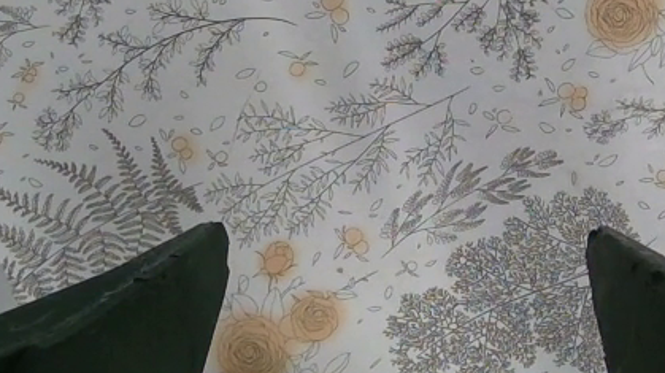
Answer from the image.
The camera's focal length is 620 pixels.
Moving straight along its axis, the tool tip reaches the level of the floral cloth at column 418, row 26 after 19.2 cm.
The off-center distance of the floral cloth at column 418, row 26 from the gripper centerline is 0.4 cm to the right.
